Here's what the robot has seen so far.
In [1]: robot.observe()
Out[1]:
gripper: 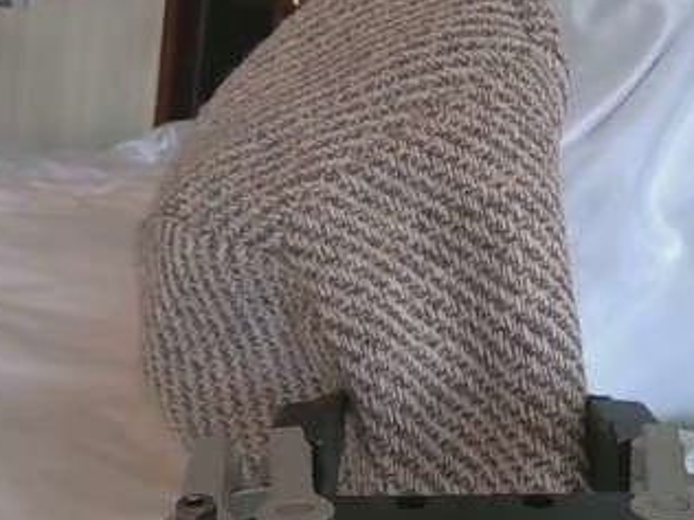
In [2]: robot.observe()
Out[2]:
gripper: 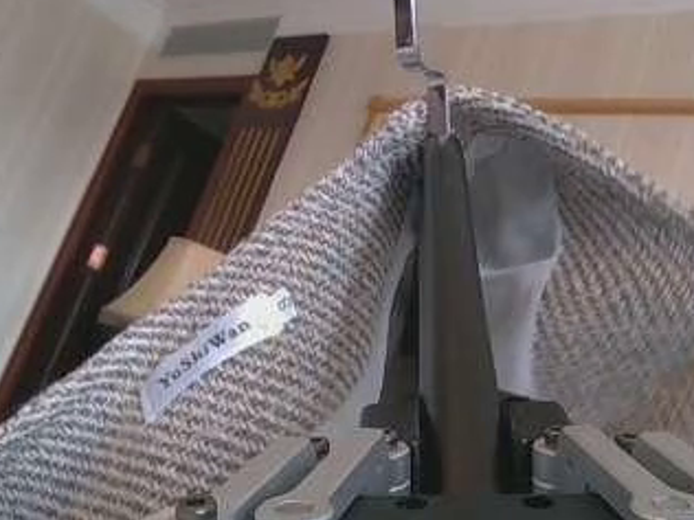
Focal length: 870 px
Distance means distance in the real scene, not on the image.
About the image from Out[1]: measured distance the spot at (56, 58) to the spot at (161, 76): 0.45 m.
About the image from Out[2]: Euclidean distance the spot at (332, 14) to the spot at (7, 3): 1.37 m.
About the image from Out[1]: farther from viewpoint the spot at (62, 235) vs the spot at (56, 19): The spot at (56, 19).
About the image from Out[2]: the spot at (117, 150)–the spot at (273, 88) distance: 0.95 m.
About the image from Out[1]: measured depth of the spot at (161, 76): 3.80 m.
